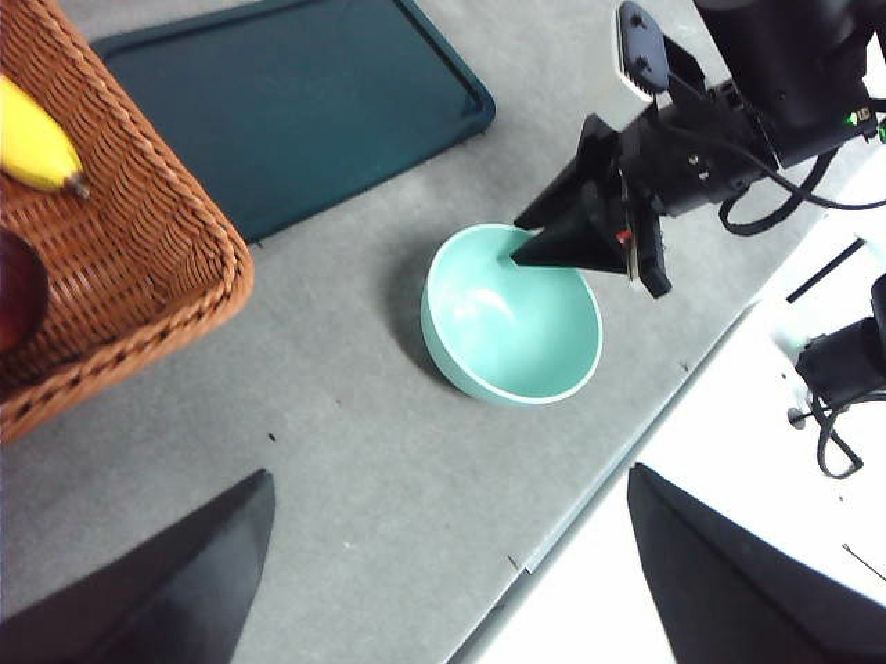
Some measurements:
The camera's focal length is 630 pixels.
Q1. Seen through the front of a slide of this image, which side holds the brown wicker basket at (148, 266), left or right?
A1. left

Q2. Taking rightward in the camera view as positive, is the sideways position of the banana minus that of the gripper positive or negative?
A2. negative

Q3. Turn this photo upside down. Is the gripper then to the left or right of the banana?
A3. left

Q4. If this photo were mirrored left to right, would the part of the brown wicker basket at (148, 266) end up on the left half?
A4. no

